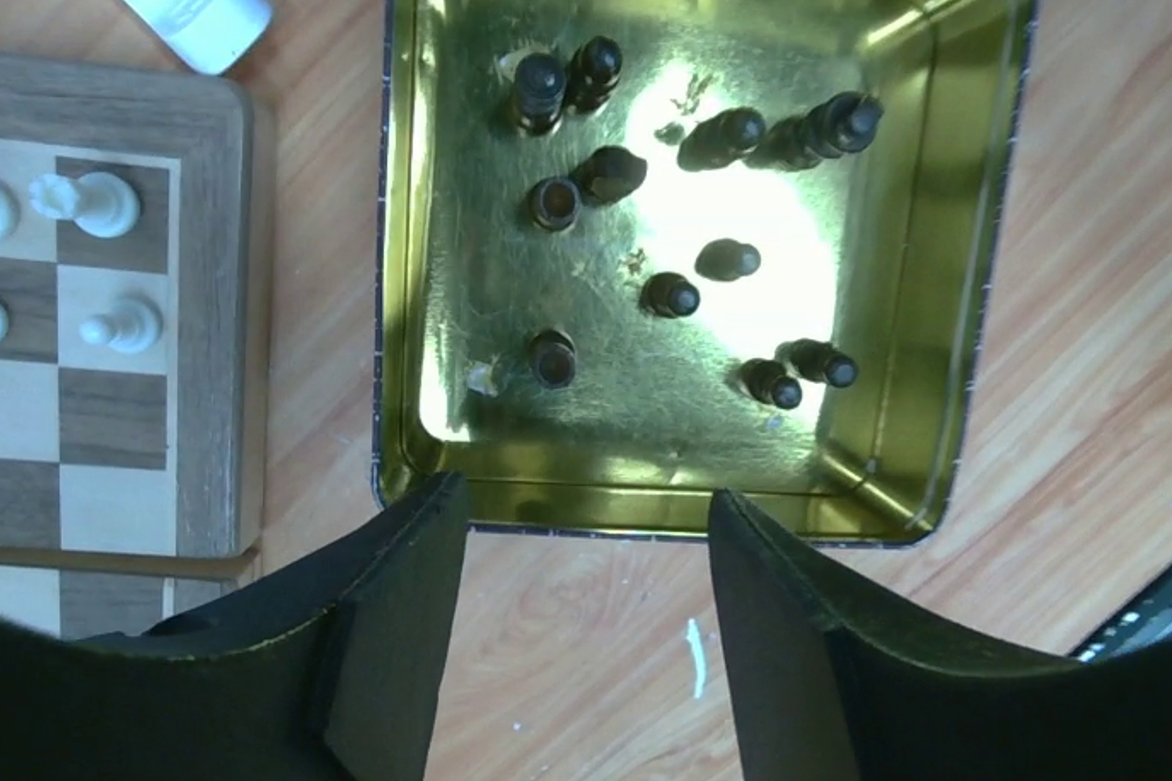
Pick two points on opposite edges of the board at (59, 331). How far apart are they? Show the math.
Actual size ~ 14.2 cm
Endpoints: (59, 63), (59, 549)
Apparent size = 549 - 63 = 486 px
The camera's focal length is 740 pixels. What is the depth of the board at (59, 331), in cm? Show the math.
Distance from the camera = focal length * actual size / apparent size = 740 * 14.2 / 486 = 21.6 cm
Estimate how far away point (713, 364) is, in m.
0.260
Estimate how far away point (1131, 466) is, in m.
0.286
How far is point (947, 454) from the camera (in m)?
0.224
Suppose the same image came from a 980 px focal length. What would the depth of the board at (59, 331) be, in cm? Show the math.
Distance from the camera = focal length * actual size / apparent size = 980 * 14.2 / 486 = 28.6 cm
